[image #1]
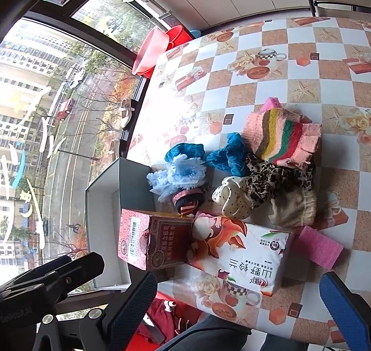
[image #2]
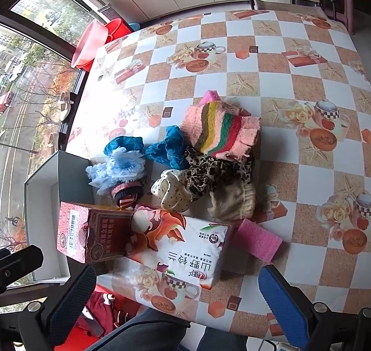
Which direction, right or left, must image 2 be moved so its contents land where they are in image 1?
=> right
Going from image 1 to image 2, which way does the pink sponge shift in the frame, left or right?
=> left
